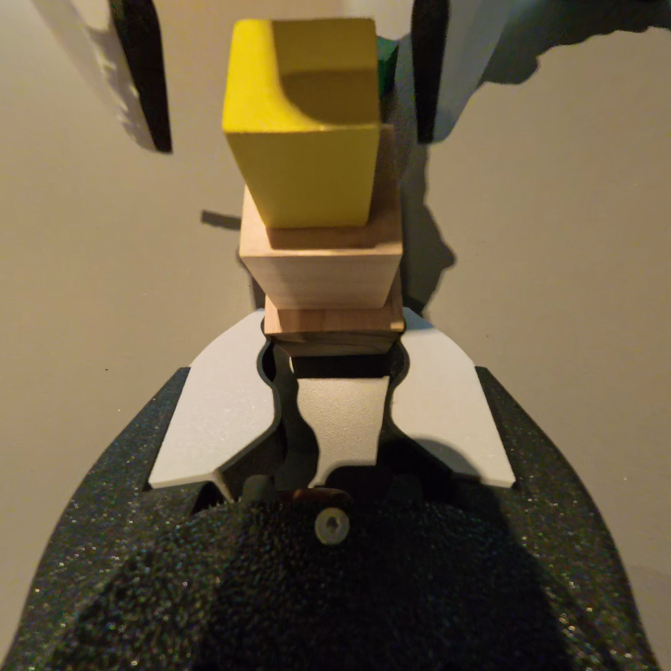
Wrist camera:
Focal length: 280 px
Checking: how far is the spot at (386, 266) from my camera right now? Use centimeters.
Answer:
roughly 7 cm
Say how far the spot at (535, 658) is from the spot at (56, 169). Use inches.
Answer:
roughly 12 in
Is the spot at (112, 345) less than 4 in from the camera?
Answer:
no
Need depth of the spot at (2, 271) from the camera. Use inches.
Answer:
roughly 7 in
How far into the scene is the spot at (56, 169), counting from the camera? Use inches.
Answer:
roughly 7 in
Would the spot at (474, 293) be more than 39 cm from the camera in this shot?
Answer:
no
